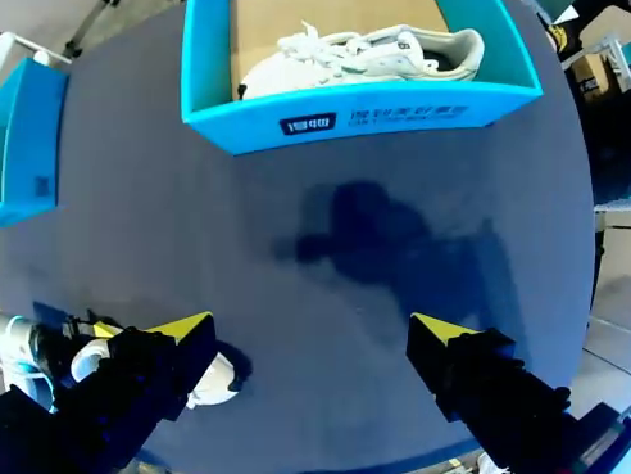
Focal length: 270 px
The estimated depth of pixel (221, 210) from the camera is 34.1 centimeters.
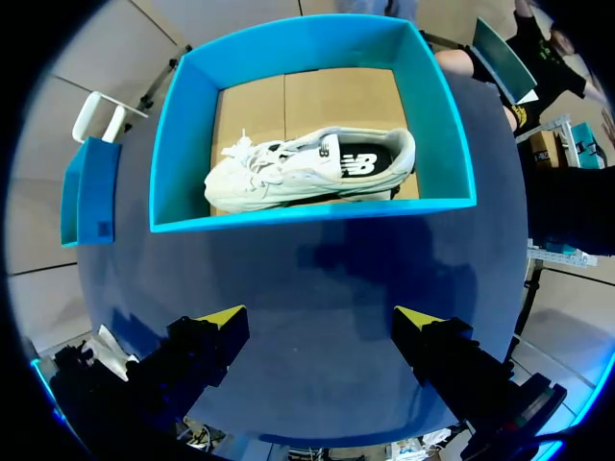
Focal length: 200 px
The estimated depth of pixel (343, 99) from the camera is 29.2 centimeters.
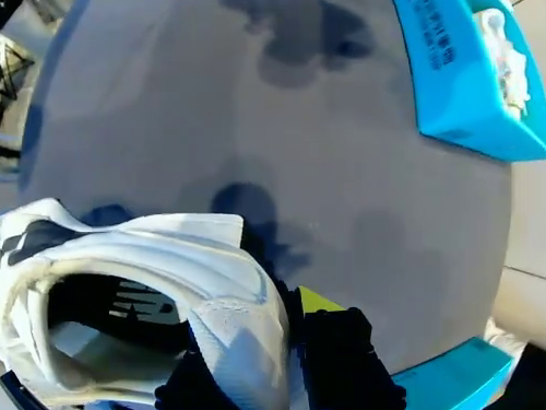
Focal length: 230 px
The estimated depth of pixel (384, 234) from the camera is 26.5 centimeters.
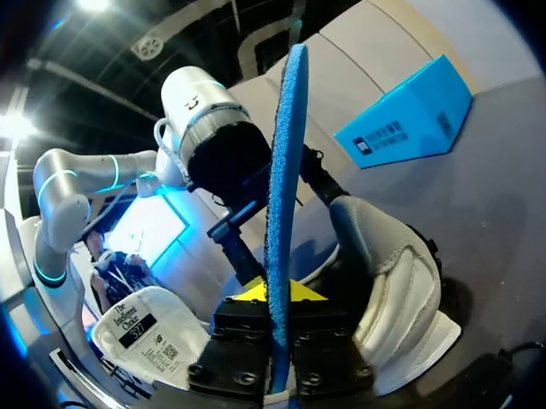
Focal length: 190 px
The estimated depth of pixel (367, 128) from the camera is 38.9 centimeters.
